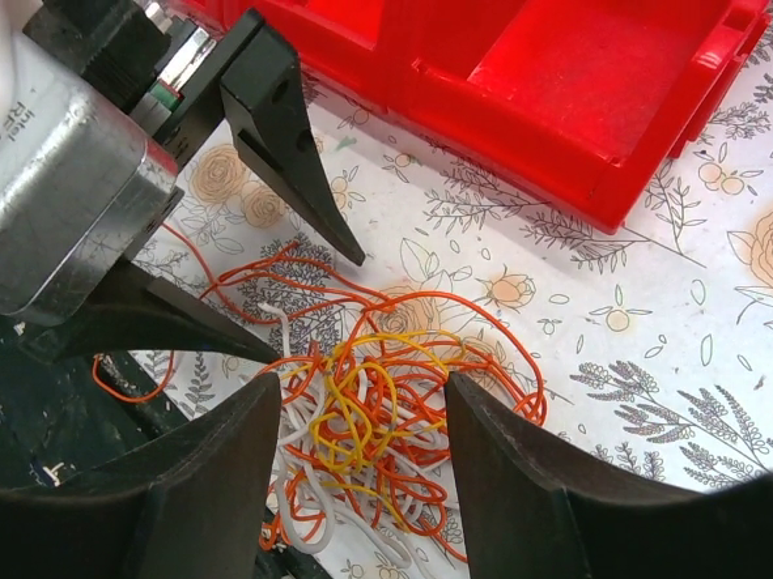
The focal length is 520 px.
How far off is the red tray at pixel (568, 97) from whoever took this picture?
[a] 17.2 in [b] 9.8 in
b
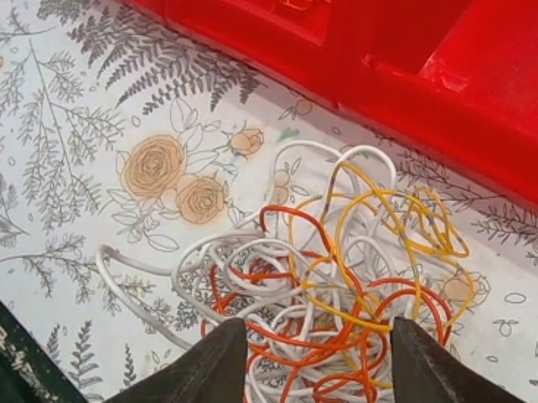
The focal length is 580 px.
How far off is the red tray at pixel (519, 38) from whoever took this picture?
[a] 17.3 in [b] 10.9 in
b
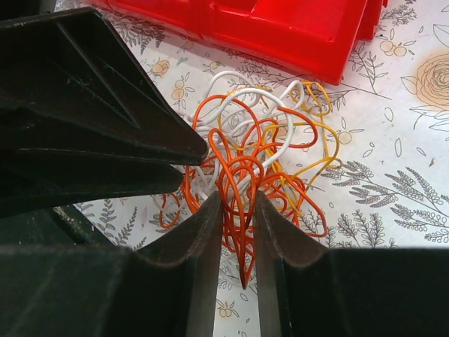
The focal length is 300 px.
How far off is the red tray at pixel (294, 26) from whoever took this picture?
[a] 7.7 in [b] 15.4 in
a
